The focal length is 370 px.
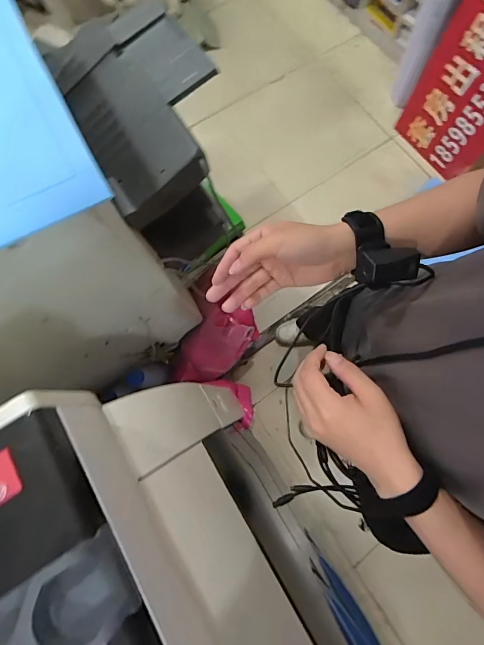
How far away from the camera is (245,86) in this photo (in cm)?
166.3

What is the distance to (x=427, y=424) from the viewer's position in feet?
1.18

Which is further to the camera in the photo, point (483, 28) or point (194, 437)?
point (483, 28)

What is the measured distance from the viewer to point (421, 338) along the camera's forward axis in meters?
0.35

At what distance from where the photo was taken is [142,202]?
0.79 metres

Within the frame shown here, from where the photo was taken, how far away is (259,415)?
4.777 ft

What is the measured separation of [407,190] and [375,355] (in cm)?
132.4

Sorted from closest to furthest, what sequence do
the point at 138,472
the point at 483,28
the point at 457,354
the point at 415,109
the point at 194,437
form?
the point at 457,354
the point at 138,472
the point at 194,437
the point at 483,28
the point at 415,109

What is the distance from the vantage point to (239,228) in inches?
51.48

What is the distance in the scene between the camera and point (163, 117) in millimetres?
767

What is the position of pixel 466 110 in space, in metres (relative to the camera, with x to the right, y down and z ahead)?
(0.830, -0.785, 1.179)

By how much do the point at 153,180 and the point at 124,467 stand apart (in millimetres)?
559

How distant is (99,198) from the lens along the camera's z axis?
469mm

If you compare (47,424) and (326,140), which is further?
(326,140)

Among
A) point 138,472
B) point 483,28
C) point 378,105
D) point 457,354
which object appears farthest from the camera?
point 378,105

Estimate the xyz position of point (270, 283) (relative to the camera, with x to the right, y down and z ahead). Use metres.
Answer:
(0.037, -0.050, 0.436)

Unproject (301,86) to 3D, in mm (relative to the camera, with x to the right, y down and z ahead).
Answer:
(274, -1087, 1531)

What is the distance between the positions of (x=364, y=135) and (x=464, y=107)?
51.2 centimetres

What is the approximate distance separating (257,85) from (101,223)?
4.951ft

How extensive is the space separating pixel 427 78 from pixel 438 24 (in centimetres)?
16.9

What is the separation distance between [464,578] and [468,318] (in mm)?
239

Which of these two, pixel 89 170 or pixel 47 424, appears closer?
pixel 47 424

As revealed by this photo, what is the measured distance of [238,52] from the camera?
1.67m
